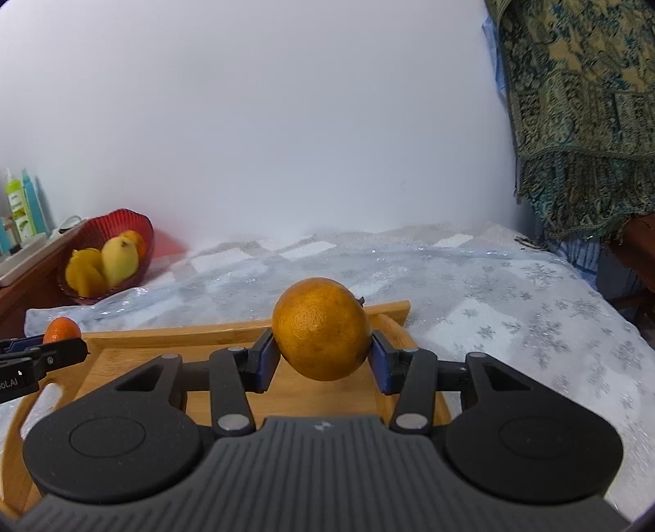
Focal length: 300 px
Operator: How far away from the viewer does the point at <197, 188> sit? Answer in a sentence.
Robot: In this image, the depth of the point at <197, 188> is roughly 55.5 centimetres.
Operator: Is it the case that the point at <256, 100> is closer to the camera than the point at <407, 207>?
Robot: yes
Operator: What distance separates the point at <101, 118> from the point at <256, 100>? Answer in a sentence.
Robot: The estimated distance from the point at <256, 100> to the point at <101, 118> is 36.6 centimetres.
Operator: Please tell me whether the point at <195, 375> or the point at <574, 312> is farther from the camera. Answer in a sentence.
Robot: As for the point at <195, 375> and the point at <574, 312>, the farther away is the point at <574, 312>.
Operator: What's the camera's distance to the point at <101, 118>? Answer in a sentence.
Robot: The camera sees the point at <101, 118> at a depth of 47.7 centimetres.
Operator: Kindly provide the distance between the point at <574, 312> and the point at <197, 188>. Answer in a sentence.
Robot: The direct distance between the point at <574, 312> and the point at <197, 188> works out to 63.7 centimetres.
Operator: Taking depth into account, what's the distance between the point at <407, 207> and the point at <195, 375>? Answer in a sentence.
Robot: From the point at <407, 207> to the point at <195, 375> it is 53.1 centimetres.
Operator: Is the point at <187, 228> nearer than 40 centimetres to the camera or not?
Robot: no
